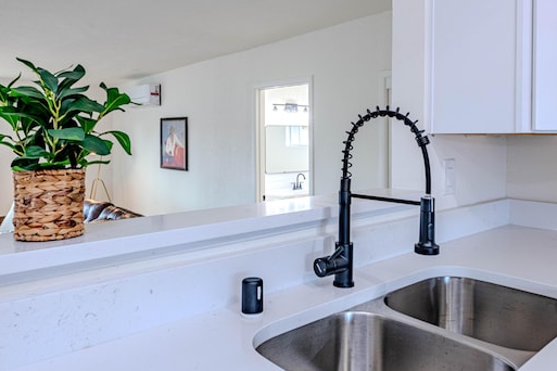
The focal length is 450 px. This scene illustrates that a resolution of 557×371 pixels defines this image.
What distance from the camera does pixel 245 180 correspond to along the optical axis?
4599mm

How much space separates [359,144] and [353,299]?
248 cm

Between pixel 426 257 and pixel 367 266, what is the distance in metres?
0.22

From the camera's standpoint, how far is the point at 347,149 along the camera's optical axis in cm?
130

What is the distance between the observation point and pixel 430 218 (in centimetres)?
134

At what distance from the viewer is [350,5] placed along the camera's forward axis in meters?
3.10

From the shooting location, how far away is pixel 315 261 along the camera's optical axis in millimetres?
1034

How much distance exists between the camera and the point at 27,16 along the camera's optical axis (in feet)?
11.4

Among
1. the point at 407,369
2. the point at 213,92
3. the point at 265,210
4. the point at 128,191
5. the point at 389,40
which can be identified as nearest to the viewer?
the point at 407,369

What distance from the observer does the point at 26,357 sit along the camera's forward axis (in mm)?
776

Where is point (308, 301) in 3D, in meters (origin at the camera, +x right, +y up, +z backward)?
(0.07, -0.26, -1.02)

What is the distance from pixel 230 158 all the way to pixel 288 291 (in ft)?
12.5

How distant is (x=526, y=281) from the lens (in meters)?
1.16

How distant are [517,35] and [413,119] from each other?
42 cm

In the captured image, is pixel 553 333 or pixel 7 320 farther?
pixel 553 333

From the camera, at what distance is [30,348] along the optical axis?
2.56 ft

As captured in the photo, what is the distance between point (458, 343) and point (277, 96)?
16.7 feet

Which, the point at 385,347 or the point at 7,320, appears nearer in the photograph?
the point at 7,320

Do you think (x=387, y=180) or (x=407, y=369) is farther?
(x=387, y=180)

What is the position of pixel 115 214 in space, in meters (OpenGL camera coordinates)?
(-1.44, -0.25, -4.12)

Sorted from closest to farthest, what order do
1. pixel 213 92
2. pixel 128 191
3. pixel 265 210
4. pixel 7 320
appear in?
pixel 7 320, pixel 265 210, pixel 213 92, pixel 128 191

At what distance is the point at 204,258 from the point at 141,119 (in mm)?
6023

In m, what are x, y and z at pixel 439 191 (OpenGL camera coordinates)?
(0.57, -0.02, -1.58)
